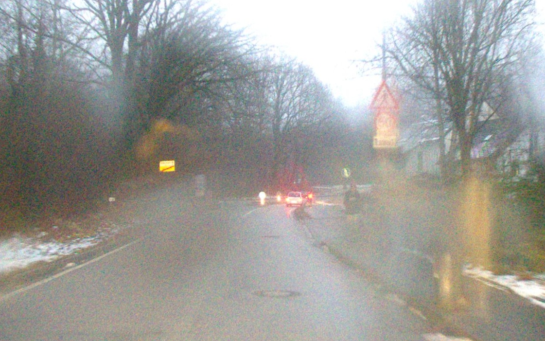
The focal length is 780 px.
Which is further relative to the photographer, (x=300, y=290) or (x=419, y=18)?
(x=419, y=18)

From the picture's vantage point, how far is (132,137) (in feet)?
140

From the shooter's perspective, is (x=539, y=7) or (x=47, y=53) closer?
(x=539, y=7)

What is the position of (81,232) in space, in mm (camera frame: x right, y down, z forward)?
(-6441, 2001, 26473)

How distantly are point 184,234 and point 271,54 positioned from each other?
12.4 metres

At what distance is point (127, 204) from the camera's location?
3994cm

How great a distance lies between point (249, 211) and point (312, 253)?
193 feet

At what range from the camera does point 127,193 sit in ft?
133

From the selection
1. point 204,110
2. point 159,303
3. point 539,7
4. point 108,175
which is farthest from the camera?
point 108,175

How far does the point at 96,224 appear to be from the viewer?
1206 inches

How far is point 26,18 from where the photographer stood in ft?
78.0

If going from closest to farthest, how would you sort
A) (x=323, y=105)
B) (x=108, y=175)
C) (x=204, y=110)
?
(x=323, y=105) < (x=204, y=110) < (x=108, y=175)

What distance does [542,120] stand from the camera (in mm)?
23525

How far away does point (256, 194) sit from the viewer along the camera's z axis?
78994 millimetres

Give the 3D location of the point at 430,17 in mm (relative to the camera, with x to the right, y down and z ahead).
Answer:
(4498, -4143, 22364)

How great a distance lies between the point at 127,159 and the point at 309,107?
76.4 ft

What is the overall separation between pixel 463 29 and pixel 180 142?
72.3 feet

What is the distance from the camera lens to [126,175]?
41863 millimetres

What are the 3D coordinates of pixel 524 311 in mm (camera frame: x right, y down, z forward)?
(3067, 1626, 9500)

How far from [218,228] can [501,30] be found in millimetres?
24015

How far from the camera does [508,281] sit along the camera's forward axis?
38.4 ft

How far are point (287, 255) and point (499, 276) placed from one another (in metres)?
7.91

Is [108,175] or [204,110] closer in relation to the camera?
[204,110]
